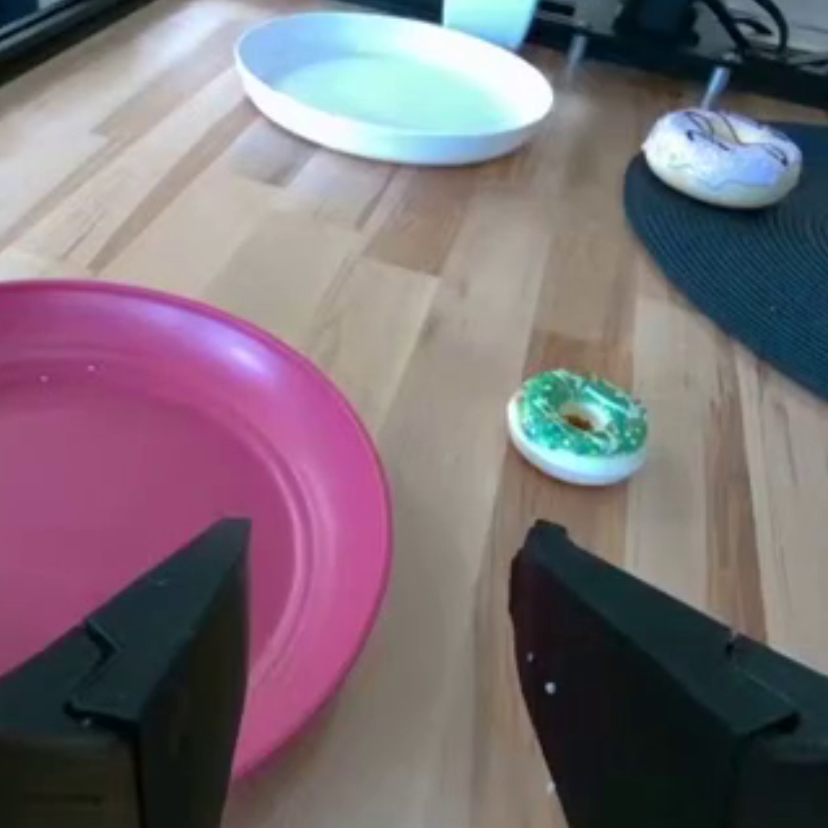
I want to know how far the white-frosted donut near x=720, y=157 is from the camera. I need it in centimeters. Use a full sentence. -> The white-frosted donut near x=720, y=157 is at a depth of 45.0 cm.
